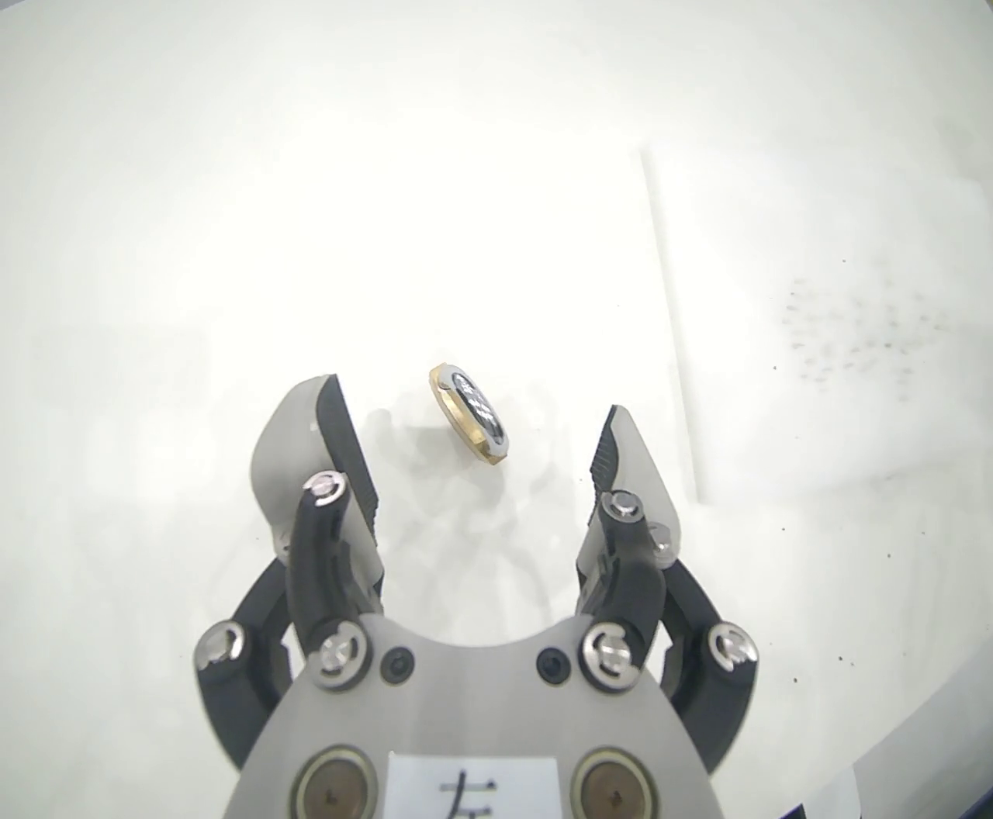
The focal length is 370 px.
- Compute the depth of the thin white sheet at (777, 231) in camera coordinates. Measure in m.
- Its depth is about 0.204 m.
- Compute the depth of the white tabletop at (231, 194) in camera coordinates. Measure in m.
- Its depth is about 0.169 m.
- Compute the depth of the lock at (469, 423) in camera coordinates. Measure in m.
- Its depth is about 0.145 m.
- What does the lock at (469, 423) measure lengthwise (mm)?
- Maybe 45 mm.
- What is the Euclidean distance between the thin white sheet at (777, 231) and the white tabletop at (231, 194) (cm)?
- Approximately 29.2 cm.
